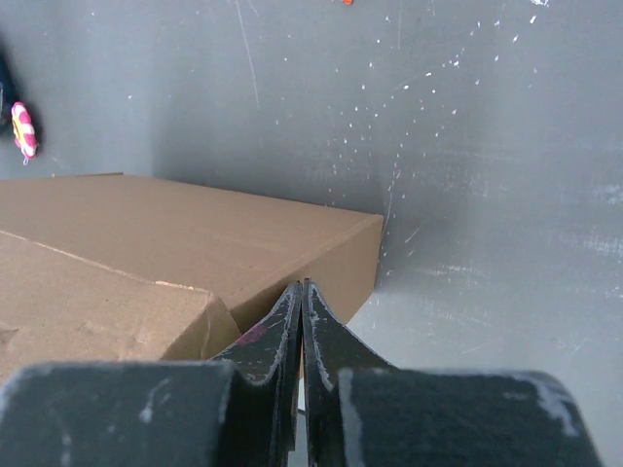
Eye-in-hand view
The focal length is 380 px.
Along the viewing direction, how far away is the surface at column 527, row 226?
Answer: approx. 22.7 cm
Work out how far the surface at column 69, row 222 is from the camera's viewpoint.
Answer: approx. 18.8 cm
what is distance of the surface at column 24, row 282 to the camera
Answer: approx. 12.6 cm
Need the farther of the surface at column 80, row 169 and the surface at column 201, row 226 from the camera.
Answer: the surface at column 80, row 169
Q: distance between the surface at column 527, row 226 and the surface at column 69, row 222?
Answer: approx. 25.3 cm
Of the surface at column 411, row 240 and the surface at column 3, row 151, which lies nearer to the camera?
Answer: the surface at column 411, row 240
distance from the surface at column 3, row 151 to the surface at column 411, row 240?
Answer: approx. 63.1 cm
